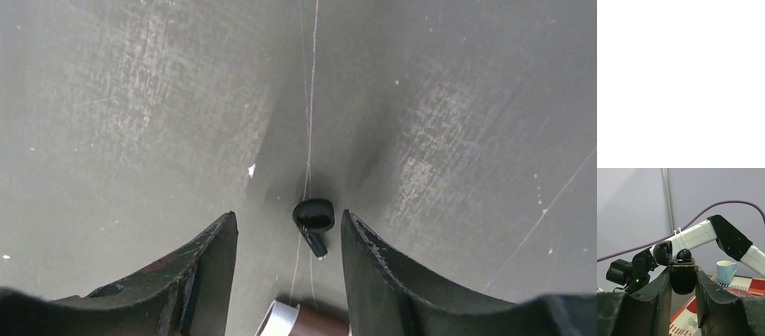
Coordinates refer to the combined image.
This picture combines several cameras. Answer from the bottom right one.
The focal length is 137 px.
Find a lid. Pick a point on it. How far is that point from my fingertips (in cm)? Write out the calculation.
Where the fingertips would meet: pixel (683, 269), depth ≈ 14.9 cm
Lid: pixel (663, 253), depth ≈ 11.8 cm
Forward = object depth − fingertip depth = 11.8 − 14.9 = -3.1 cm
Right of the fingertips ≈ -1.7 cm
Down from the fingertips ≈ -1.8 cm
Total distance = √(forward² + right² + down²) = √((-3.1)² + (-1.7)² + (-1.8)²) = 4.0 cm
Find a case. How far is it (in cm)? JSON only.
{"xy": [682, 280], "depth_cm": 12.3}
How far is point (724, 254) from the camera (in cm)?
85.0
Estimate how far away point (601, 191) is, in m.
0.655
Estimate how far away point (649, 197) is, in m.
0.880
